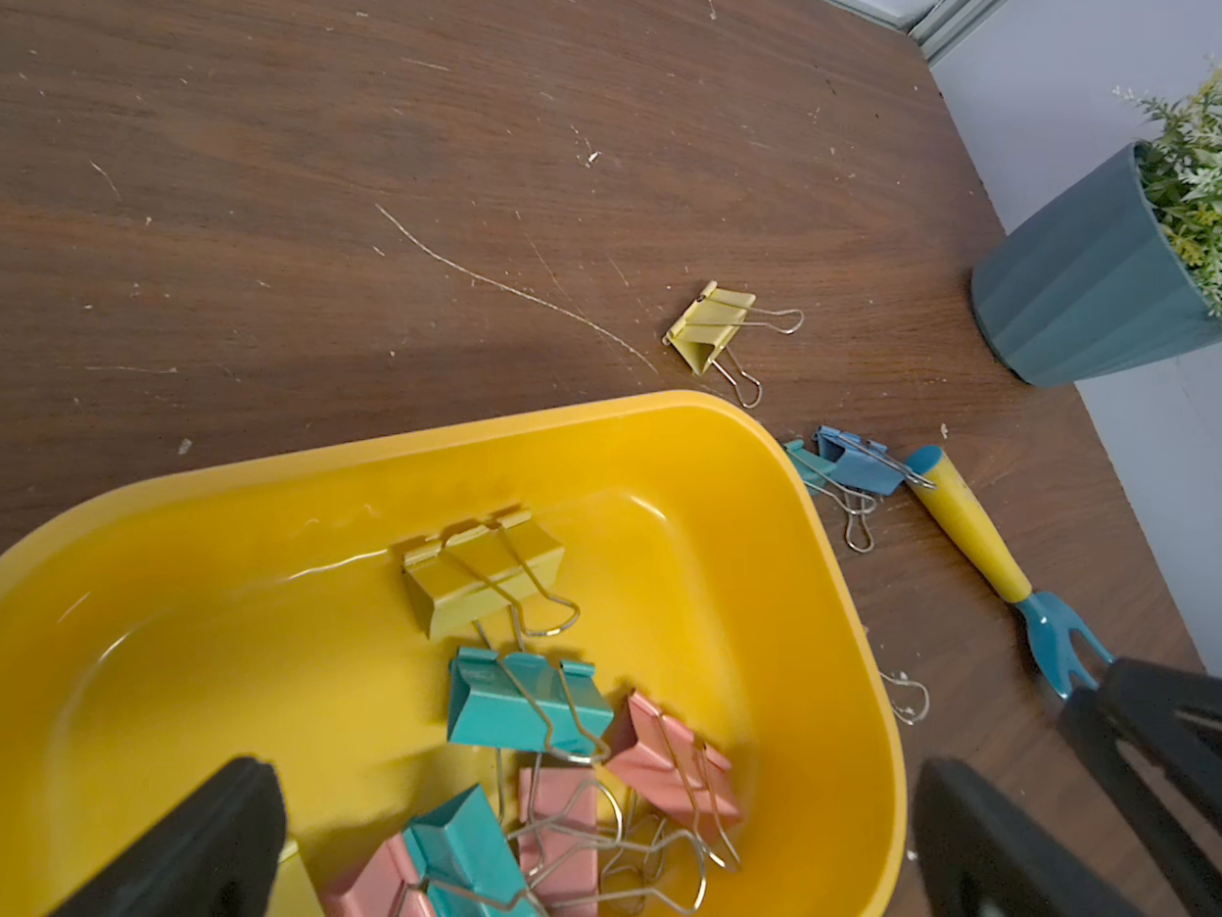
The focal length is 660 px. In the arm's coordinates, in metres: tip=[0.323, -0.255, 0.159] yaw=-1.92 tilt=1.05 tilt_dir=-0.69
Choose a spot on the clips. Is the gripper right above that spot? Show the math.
Clips: pixel (527, 699)
Spot straight below the gripper: (360, 767)
Offset right in the image ≈ 0.045 m
Offset up in the image ≈ 0.017 m
Image right, in the arm's axes = (cos(yaw), sin(yaw)) = (cos(-1.92), sin(-1.92)) = (-0.342, -0.940)
Image up, in the arm's axes = (-sin(yaw), cos(yaw)) = (0.940, -0.342)
Move = offset right × image right + offset up × image up = 0.045 × (-0.342, -0.940) + 0.017 × (0.940, -0.342) = (0.001, -0.048) m
New position = tip + move = (0.323, -0.255) + (0.001, -0.048) = (0.324, -0.303) m
Distance to move = √(0.001² + (-0.048)²) = 0.048 m
Lined up (within 0.02 m)? 0.048 ≥ 0.02, so no
